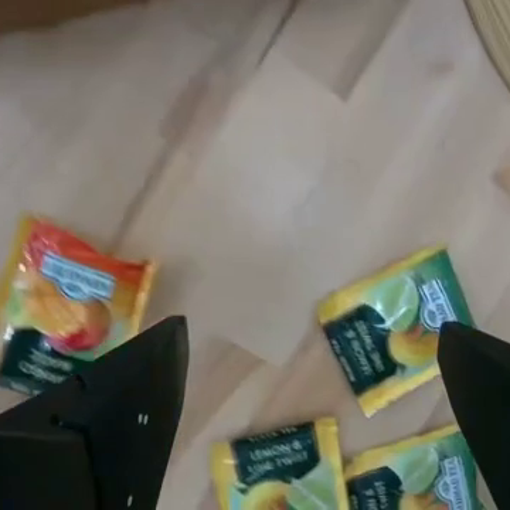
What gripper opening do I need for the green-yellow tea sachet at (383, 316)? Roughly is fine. 3 inches
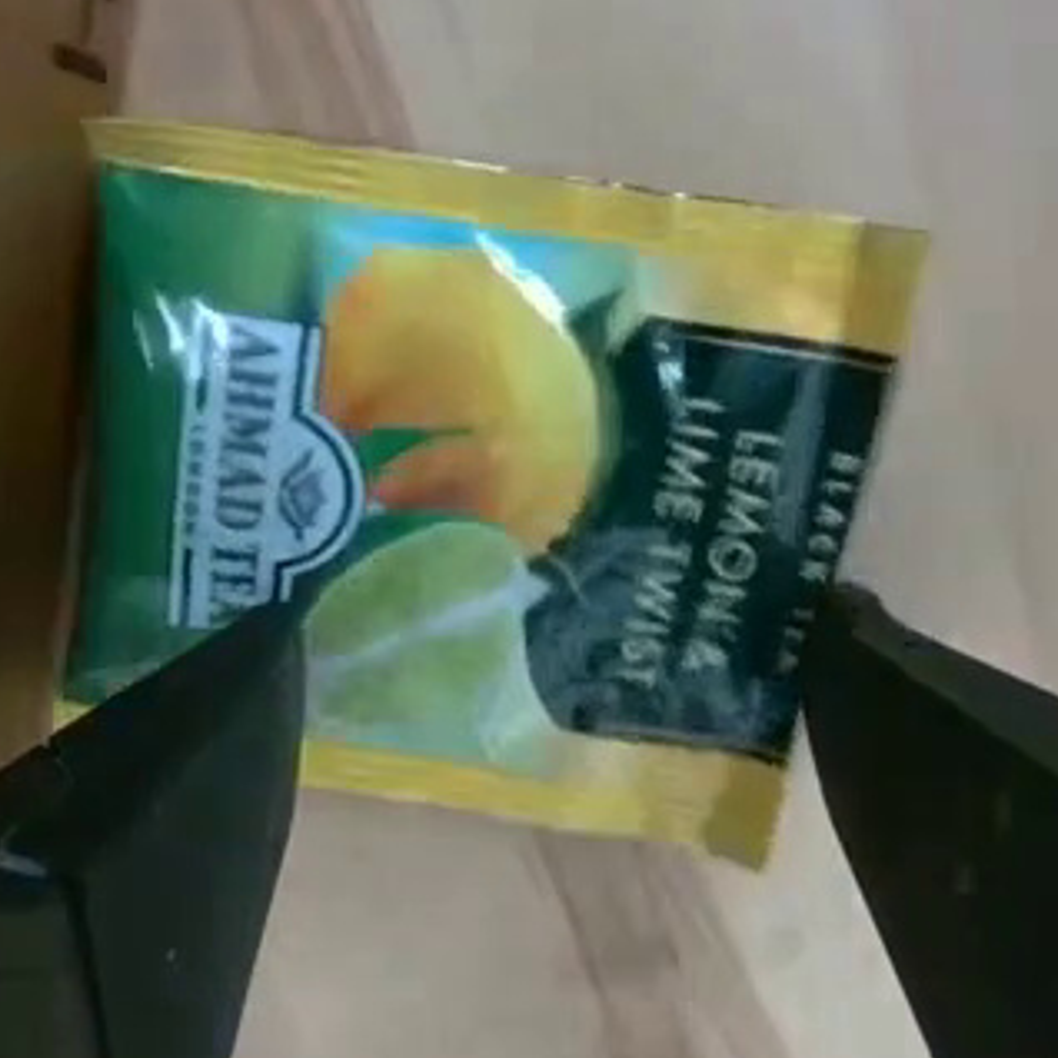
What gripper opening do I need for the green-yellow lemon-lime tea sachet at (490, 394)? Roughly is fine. 3 inches
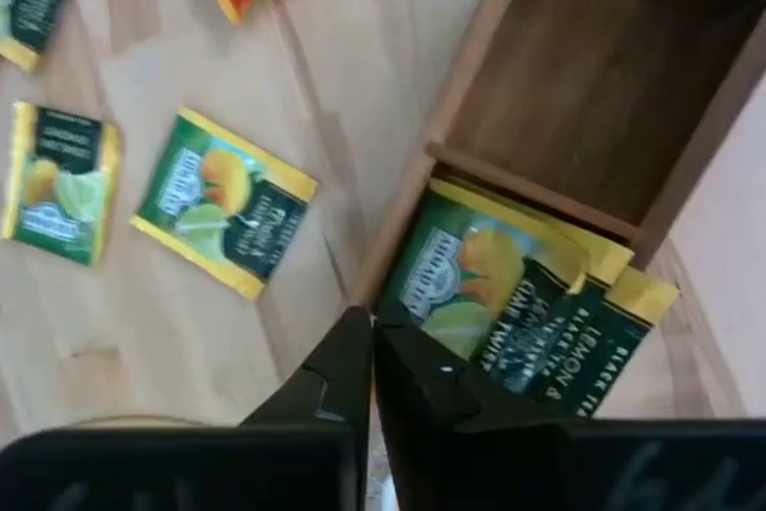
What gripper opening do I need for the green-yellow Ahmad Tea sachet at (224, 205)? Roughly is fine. 3 inches
